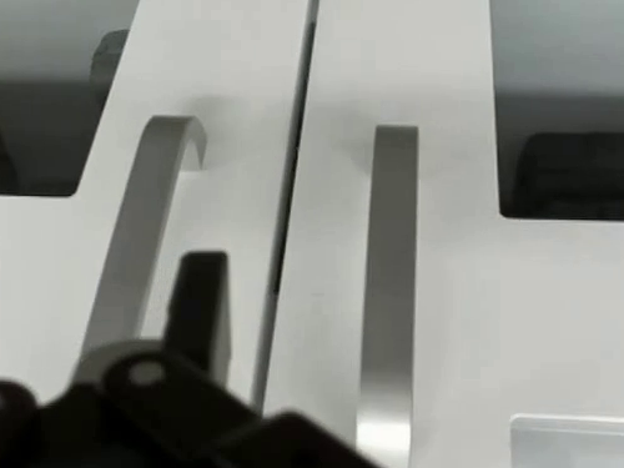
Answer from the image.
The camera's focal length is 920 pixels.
**Which is the more distant of the surface at <164, 423> and the surface at <46, 355>?
A) the surface at <46, 355>
B) the surface at <164, 423>**
A

**depth from camera for the surface at <74, 48>
A) 28.1 centimeters
B) 51.9 centimeters**
B

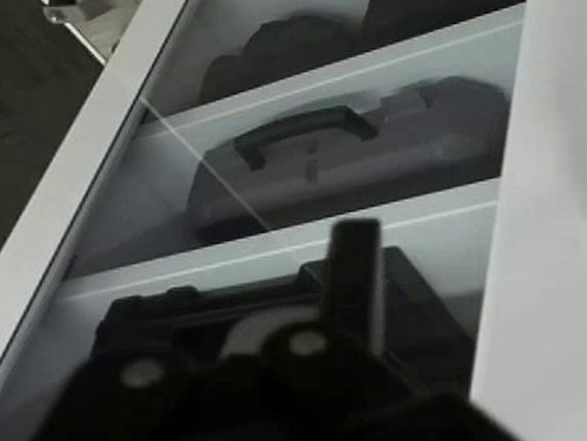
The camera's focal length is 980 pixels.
**Which is the more distant of the surface at <511, 233> and the surface at <332, 156>?
A) the surface at <511, 233>
B) the surface at <332, 156>**
B

**depth from camera for the surface at <378, 183>
A) 84.3 centimeters
B) 39.2 centimeters**
A

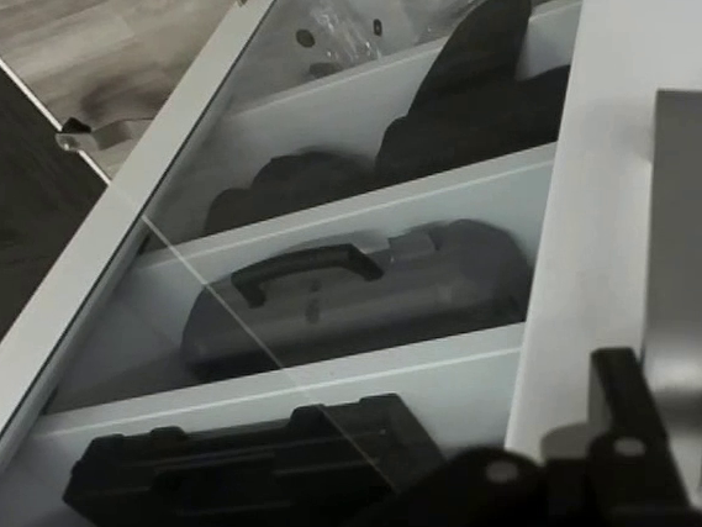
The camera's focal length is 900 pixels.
**Which is the more distant of the surface at <453, 363> and the surface at <590, 282>?
A) the surface at <590, 282>
B) the surface at <453, 363>**
B

**depth from camera for the surface at <436, 480>
A) 1.9 centimeters
B) 11.7 centimeters
C) 6.3 centimeters
D) 3.4 centimeters**
B

